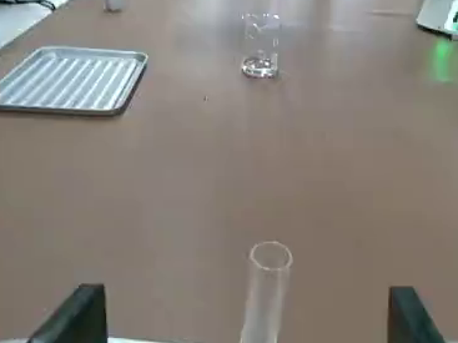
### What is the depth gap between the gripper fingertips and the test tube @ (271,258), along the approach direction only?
6.2 cm

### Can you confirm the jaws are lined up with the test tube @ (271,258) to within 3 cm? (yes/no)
yes

